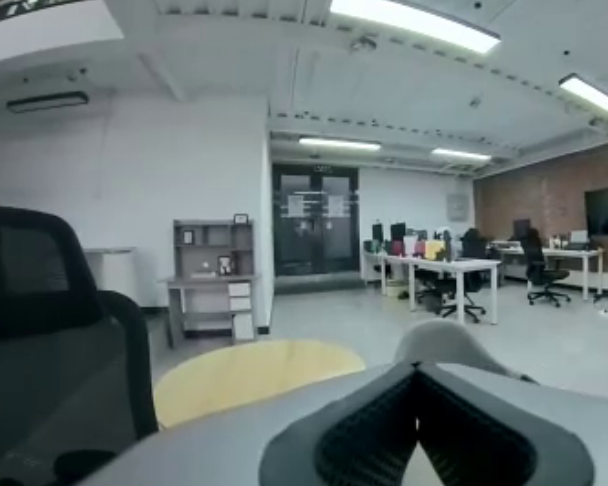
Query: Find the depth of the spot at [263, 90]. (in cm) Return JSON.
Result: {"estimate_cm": 324}
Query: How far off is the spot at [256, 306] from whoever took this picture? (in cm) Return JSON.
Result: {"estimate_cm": 328}
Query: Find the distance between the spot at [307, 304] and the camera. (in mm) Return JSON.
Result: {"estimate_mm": 4548}
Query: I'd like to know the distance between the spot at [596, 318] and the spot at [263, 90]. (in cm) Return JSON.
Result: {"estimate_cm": 489}
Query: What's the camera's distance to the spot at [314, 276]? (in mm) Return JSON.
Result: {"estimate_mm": 5488}
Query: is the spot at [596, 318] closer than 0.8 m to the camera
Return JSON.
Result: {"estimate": false}
